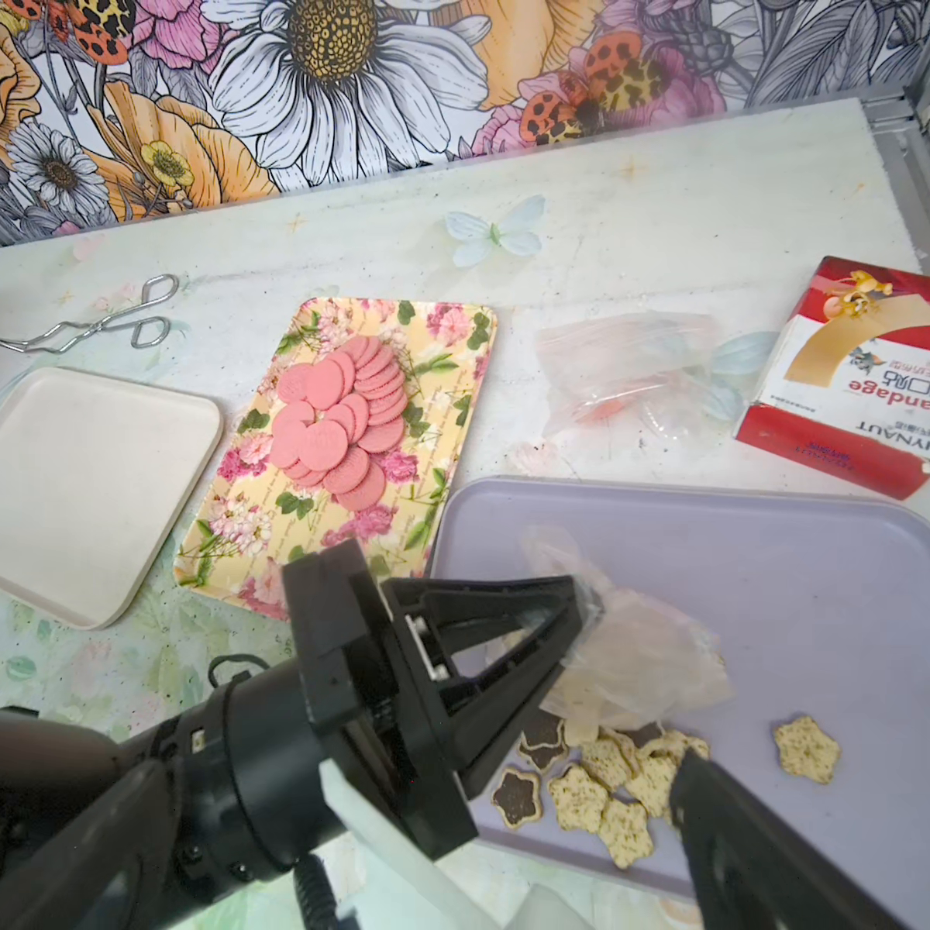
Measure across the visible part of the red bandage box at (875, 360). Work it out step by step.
Actual size: about 14.1 cm
Edges: (834, 474), (908, 273)
Apparent size = sqrt((908 - 834)^2 + (474 - 273)^2) = 214 px
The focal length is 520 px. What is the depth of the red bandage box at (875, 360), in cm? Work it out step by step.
Depth = focal length * actual size / apparent size = 520 * 14.1 / 214 = 34.3 cm
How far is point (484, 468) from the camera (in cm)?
41.3
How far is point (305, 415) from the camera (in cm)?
46.1
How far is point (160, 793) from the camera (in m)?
0.089
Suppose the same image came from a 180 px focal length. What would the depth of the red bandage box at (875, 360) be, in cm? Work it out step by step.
Depth = focal length * actual size / apparent size = 180 * 14.1 / 214 = 11.9 cm
